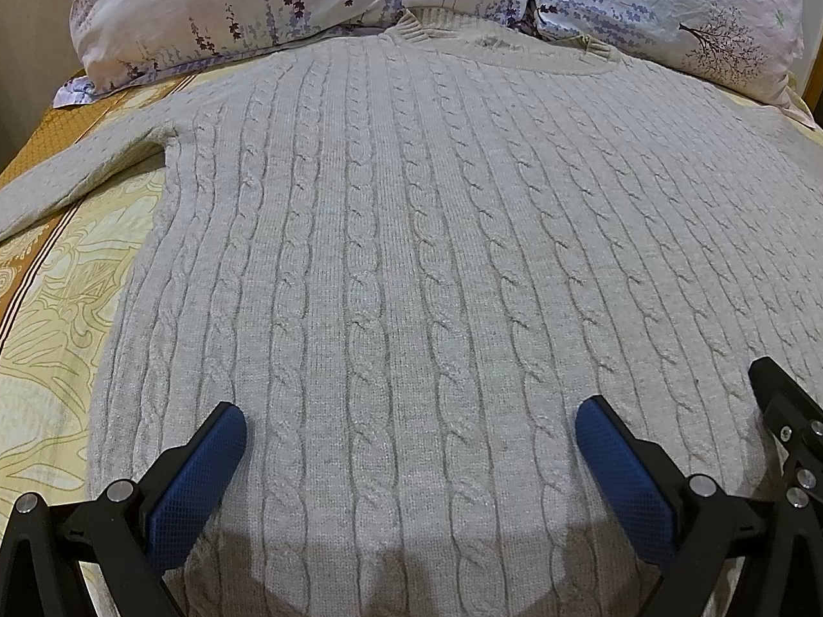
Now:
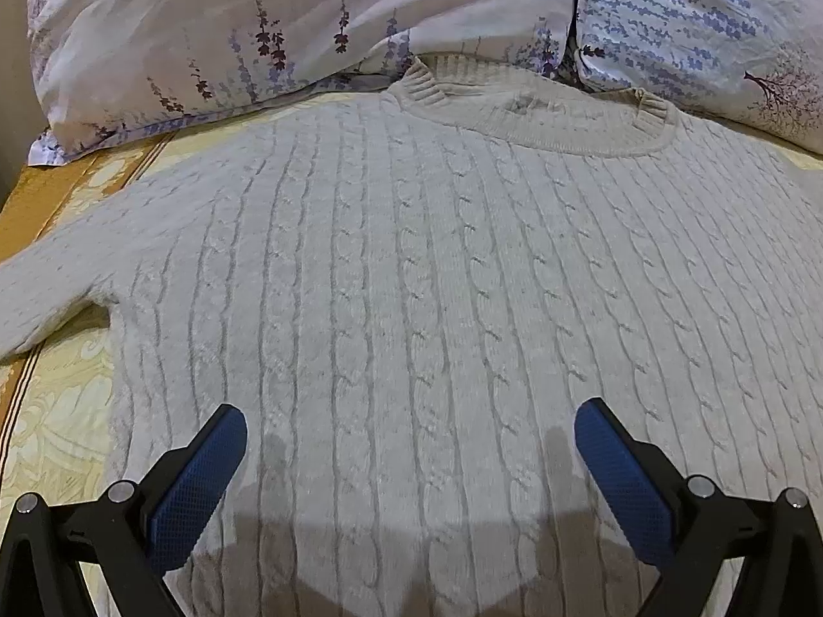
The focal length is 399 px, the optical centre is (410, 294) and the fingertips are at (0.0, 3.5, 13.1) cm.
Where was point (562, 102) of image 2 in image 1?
[521, 44]
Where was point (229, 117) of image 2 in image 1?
[252, 56]
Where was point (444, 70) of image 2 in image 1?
[428, 19]
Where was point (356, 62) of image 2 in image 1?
[359, 13]
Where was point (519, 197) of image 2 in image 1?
[494, 105]
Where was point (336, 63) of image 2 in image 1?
[344, 14]
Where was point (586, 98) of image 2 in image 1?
[542, 43]
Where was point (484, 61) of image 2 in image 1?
[460, 14]
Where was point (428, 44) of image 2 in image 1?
out of view
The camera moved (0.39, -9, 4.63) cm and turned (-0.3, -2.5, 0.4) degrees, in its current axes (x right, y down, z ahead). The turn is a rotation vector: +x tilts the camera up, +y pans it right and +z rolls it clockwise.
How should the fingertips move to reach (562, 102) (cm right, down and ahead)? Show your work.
In image 1: (521, 44)
Lens distortion: too large to triangulate
Depth by eye ≈ 24.2 cm
Right of the camera ≈ 10.7 cm
Down from the camera ≈ -13.5 cm
From the fingertips = (right, down, depth) - fingertips = (10.7, -13.5, 24.2) - (0.0, 3.5, 13.1) = (10.7, -17.0, 11.1) cm
Would the fingertips close on that exact spot? no
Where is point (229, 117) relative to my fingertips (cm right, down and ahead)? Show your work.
In image 1: (252, 56)
Lens distortion: too large to triangulate
Depth by eye ≈ 27.3 cm
Right of the camera ≈ -14.5 cm
Down from the camera ≈ -14.2 cm
From the fingertips = (right, down, depth) - fingertips = (-14.5, -14.2, 27.3) - (0.0, 3.5, 13.1) = (-14.5, -17.7, 14.2) cm
Would the fingertips close on that exact spot? no
